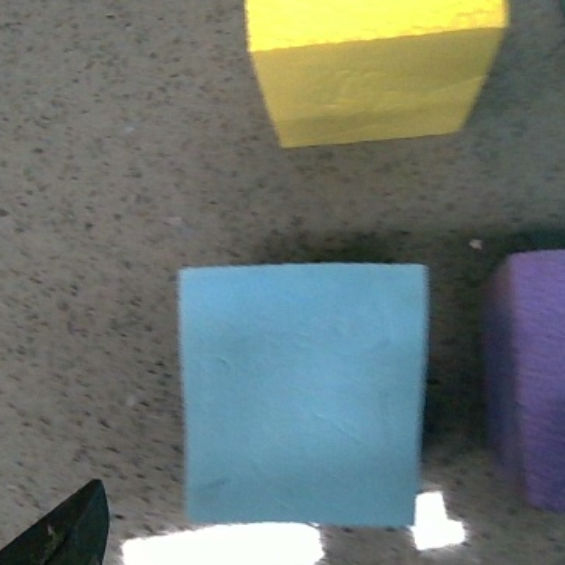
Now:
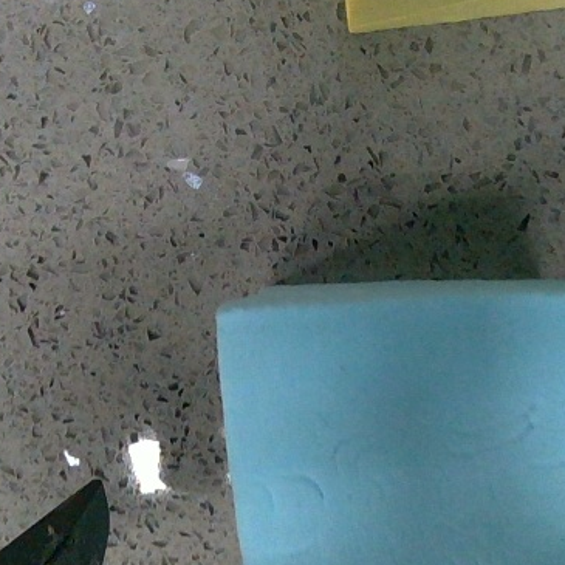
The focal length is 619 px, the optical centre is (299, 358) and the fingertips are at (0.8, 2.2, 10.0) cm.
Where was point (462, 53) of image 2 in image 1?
[349, 161]
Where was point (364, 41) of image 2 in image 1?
[290, 152]
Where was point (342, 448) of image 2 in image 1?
[241, 343]
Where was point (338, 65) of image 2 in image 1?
[275, 166]
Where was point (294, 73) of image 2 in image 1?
[248, 170]
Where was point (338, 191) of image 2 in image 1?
[272, 240]
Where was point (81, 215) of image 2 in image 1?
[110, 250]
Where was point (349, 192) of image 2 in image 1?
[278, 241]
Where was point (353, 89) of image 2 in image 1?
[283, 180]
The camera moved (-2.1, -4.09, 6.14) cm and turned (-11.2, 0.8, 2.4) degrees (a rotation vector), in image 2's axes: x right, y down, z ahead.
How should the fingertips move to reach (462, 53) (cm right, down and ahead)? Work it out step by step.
In image 1: (349, 161)
Lens distortion: small
Corrected for the turn = (349, 161) rotated by (11.2, -0.8, -2.4) degrees = (333, 15)
Parallax in x = 333 − 462 = -129 px
Pixels from centre = 333 − 299 = 34 px
Depth = (focal length × move right − pixels from centre × move ahead) ÷ parallax = (619 × (-2.1) − 34 × 6.14) ÷ (-129) = (-1299.9 − 208.76) ÷ (-129) = -1508.66 ÷ (-129) = 11.7 cm
Right of the camera = (x − centre x) × depth ÷ focal length = (462 − 299) × 11.7 ÷ 619 = 3.1 cm
Down from the camera = (y − centre y) × depth ÷ focal length = (53 − 358) × 11.7 ÷ 619 = -5.8 cm
Offset = (right, down, depth) − fingertips = (3.1, -5.8, 11.7) − (0.8, 2.2, 10.0) = (2.3, -8.0, 1.7) cm
Between the fingers? no
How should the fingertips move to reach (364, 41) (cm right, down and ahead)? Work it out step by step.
In image 1: (290, 152)
Lens distortion: small
Corrected for the turn = (290, 152) rotated by (11.2, -0.8, -2.4) degrees = (268, 7)
Parallax in x = 268 − 364 = -96 px
Pixels from centre = 268 − 299 = -31 px
Depth = (focal length × move right − pixels from centre × move ahead) ÷ parallax = (619 × (-2.1) − (-31) × 6.14) ÷ (-96) = (-1299.9 − (-190.34)) ÷ (-96) = -1109.56 ÷ (-96) = 11.6 cm
Right of the camera = (x − centre x) × depth ÷ focal length = (364 − 299) × 11.6 ÷ 619 = 1.2 cm
Down from the camera = (y − centre y) × depth ÷ focal length = (41 − 358) × 11.6 ÷ 619 = -5.9 cm
Offset = (right, down, depth) − fingertips = (1.2, -5.9, 11.6) − (0.8, 2.2, 10.0) = (0.4, -8.1, 1.6) cm
Between the fingers? no
